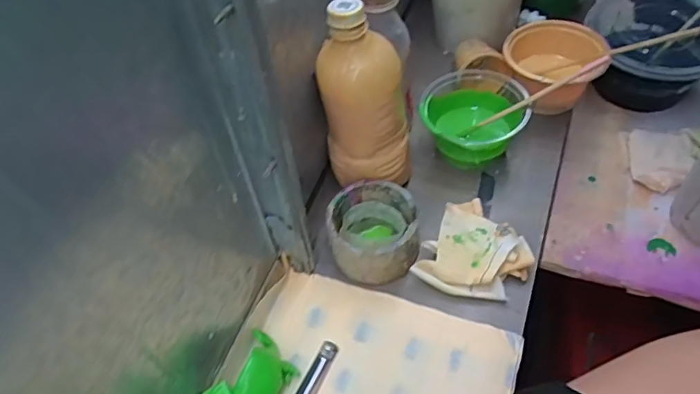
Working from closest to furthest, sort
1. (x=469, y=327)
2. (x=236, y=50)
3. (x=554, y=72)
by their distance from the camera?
1. (x=236, y=50)
2. (x=469, y=327)
3. (x=554, y=72)

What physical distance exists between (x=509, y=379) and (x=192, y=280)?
28.2 cm

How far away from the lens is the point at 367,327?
0.506 meters

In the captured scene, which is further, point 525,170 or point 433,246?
point 525,170

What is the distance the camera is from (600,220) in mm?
621

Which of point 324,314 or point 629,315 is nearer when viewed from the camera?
point 324,314

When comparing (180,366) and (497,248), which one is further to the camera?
(497,248)

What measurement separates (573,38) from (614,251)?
10.19 inches

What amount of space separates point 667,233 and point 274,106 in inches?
18.73

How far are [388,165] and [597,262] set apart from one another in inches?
10.11

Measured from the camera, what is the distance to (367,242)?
50.5 cm

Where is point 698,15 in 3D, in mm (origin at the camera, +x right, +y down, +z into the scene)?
(457, -238, 707)

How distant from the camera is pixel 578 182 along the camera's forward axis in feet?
2.149

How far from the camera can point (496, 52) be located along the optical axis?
65.0 centimetres

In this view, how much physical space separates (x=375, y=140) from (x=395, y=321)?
6.82 inches

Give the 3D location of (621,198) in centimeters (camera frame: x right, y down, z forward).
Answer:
(32.1, 0.2, 63.7)

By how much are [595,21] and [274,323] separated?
0.593 meters

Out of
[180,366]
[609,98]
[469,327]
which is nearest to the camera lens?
[180,366]

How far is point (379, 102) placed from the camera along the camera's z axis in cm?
48.9

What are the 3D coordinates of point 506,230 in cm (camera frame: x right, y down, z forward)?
(15.4, 3.3, 53.1)

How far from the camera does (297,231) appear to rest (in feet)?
1.595

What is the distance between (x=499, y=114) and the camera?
596mm

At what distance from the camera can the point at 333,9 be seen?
445mm
